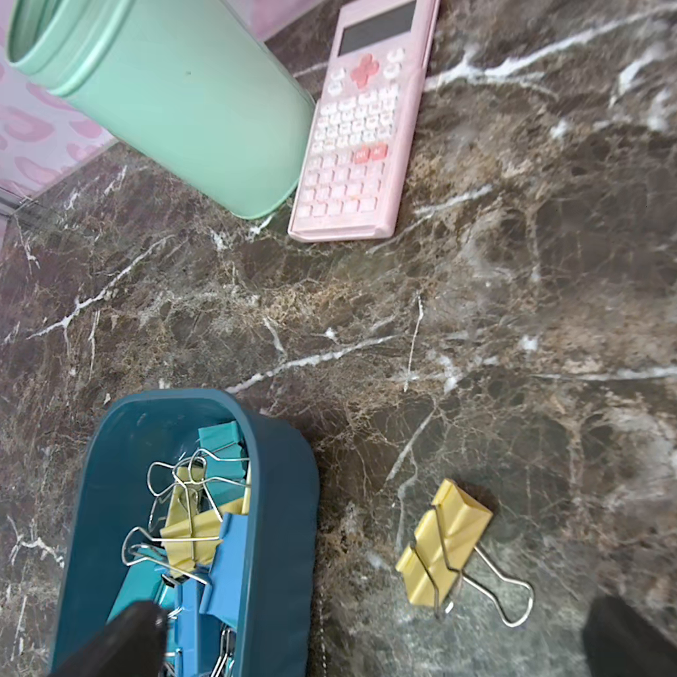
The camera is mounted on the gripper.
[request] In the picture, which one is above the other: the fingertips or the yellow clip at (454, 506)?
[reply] The yellow clip at (454, 506)
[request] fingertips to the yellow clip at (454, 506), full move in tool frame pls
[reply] Right: 3.8 cm, down: 5.4 cm, forward: 9.6 cm
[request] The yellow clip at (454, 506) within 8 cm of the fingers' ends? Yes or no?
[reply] No
